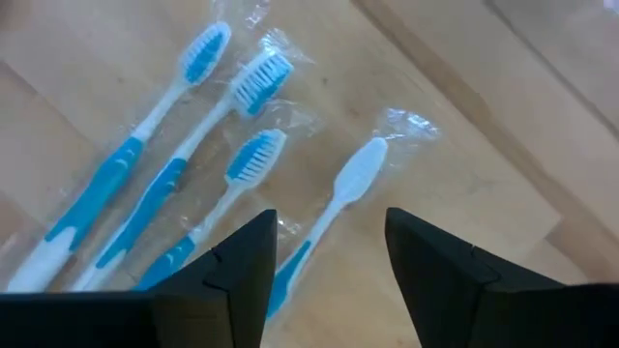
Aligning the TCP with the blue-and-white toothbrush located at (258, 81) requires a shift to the left.
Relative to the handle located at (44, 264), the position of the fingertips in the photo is higher.
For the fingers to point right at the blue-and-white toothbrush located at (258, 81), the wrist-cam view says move up.
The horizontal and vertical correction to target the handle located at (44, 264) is 13.5 centimetres left and 3.7 centimetres down.
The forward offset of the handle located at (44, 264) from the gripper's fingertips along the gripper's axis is 2.6 centimetres.
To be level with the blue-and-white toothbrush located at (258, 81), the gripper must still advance 5.0 centimetres.
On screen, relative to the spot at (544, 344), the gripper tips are higher.
